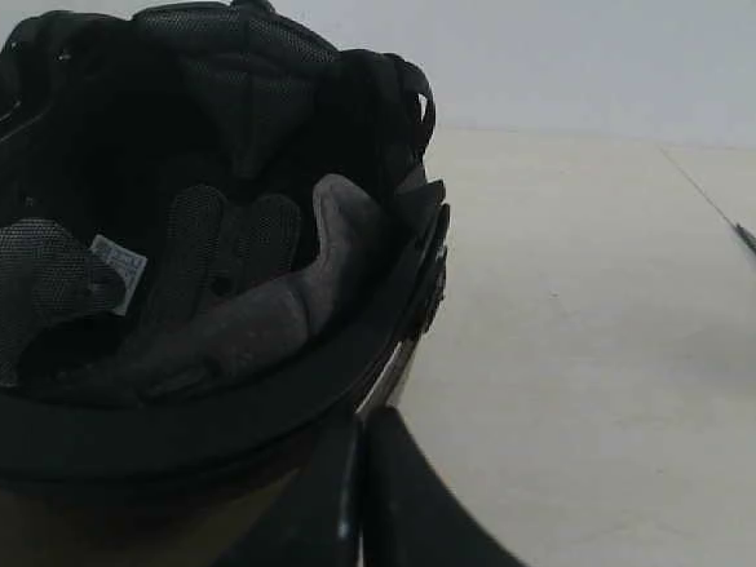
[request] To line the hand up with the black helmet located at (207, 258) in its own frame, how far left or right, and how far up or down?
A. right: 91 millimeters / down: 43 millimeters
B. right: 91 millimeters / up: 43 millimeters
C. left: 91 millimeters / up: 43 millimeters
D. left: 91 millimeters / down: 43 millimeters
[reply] D. left: 91 millimeters / down: 43 millimeters
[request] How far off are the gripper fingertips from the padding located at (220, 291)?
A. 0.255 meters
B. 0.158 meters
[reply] A. 0.255 meters
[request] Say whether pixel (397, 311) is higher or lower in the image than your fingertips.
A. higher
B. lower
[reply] A. higher
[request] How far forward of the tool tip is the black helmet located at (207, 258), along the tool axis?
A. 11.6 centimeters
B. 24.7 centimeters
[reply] B. 24.7 centimeters
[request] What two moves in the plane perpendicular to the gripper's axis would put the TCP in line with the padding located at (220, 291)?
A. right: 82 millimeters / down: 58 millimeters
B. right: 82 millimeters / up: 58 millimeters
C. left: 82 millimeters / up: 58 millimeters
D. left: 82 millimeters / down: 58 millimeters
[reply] D. left: 82 millimeters / down: 58 millimeters
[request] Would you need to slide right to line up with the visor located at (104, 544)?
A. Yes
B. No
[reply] B. No
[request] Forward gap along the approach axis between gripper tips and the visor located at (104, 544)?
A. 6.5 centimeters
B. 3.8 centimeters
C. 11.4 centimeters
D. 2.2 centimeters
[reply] C. 11.4 centimeters
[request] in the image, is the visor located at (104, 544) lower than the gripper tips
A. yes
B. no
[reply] A. yes
